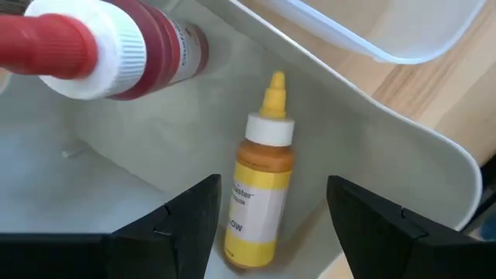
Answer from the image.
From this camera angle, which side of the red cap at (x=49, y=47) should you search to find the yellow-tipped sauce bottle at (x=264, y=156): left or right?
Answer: right
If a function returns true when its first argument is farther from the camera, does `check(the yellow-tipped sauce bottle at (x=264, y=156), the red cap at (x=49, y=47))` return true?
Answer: yes
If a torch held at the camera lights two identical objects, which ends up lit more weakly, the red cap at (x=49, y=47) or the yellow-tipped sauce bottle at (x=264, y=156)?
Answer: the yellow-tipped sauce bottle
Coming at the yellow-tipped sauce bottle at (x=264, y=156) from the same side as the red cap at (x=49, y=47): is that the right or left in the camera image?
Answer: left
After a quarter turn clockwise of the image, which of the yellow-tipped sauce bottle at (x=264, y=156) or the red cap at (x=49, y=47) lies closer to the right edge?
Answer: the red cap
